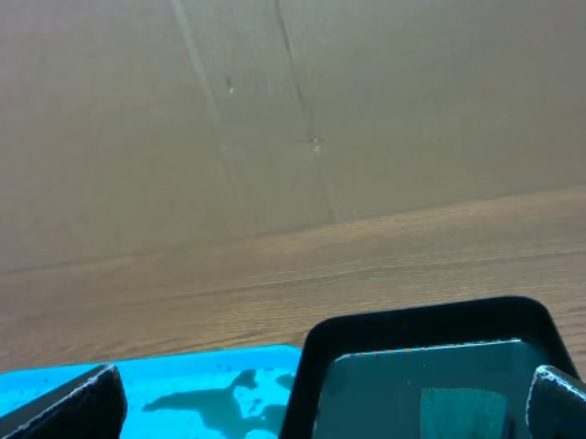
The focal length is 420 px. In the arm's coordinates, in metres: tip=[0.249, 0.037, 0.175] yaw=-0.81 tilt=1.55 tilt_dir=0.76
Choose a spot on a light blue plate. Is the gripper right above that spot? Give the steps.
Light blue plate: at (207, 397)
Where the gripper would land: below the picture
Offset right in the picture: about -0.156 m
Offset up in the picture: about 0.203 m
Picture right, in the arm's axes = (cos(yaw), sin(yaw)) = (cos(-0.81), sin(-0.81)) = (0.689, -0.724)
Picture up, in the arm's axes = (-sin(yaw), cos(yaw)) = (0.724, 0.689)
Move = offset right * picture right + offset up * picture up = -0.156 * (0.689, -0.724) + 0.203 * (0.724, 0.689) = (0.039, 0.253) m
New position = tip + move = (0.249, 0.037) + (0.039, 0.253) = (0.288, 0.290) m
Length of the move = sqrt(0.039^2 + 0.253^2) = 0.256 m
Lined up (within 0.02 m)? 0.256 >= 0.02, so no
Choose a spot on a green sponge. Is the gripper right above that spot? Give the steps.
Green sponge: at (462, 412)
Where the gripper would land: below the picture
Offset right in the picture: about 0.048 m
Offset up in the picture: about 0.116 m
Picture right, in the arm's axes = (cos(yaw), sin(yaw)) = (cos(-0.81), sin(-0.81)) = (0.689, -0.724)
Picture up, in the arm's axes = (-sin(yaw), cos(yaw)) = (0.724, 0.689)
Move = offset right * picture right + offset up * picture up = 0.048 * (0.689, -0.724) + 0.116 * (0.724, 0.689) = (0.117, 0.045) m
New position = tip + move = (0.249, 0.037) + (0.117, 0.045) = (0.366, 0.082) m
Length of the move = sqrt(0.117^2 + 0.045^2) = 0.125 m
Lined up (within 0.02 m)? 0.125 >= 0.02, so no
